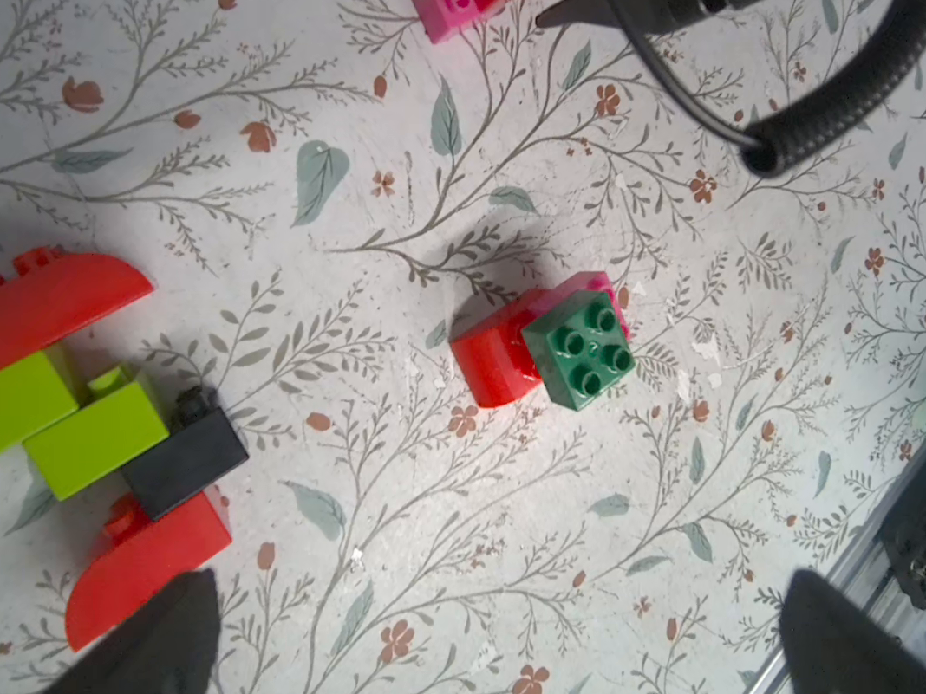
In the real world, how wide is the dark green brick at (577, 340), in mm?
36 mm
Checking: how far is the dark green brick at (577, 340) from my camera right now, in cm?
21.4 cm
